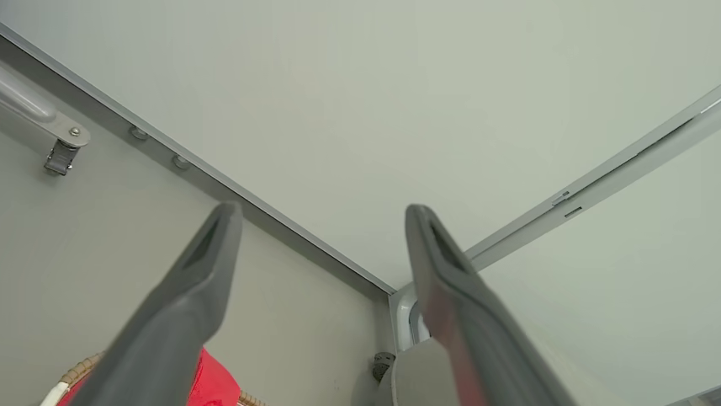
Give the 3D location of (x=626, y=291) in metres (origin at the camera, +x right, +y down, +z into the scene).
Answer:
(0.620, 0.207, 1.023)

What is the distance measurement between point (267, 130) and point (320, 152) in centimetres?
10.3

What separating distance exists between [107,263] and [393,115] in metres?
0.511

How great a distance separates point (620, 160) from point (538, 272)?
300mm

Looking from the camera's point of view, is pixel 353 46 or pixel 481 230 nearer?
pixel 353 46

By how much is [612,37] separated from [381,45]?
347 mm

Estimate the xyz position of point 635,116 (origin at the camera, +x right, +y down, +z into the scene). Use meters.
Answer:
(0.466, -0.148, 0.738)

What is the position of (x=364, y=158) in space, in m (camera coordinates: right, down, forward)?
(0.007, -0.082, 0.754)

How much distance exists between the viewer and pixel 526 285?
99.5 centimetres

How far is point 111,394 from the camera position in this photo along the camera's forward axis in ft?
0.178

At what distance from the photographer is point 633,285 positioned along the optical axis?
100.9 centimetres

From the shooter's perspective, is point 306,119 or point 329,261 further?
point 329,261

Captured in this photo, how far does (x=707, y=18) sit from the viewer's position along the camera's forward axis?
63.6cm

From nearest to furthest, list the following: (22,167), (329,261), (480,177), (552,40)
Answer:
(22,167) < (552,40) < (480,177) < (329,261)

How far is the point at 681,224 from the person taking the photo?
2.940 ft

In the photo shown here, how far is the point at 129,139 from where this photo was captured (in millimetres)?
738

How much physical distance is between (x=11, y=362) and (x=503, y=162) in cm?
79.2

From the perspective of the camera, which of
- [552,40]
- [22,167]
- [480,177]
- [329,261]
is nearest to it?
[22,167]

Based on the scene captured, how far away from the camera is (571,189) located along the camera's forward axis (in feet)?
2.717

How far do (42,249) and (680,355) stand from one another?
152.2 centimetres

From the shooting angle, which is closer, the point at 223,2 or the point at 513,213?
the point at 223,2

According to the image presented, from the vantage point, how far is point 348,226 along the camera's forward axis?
851mm

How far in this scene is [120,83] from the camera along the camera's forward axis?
0.633 m
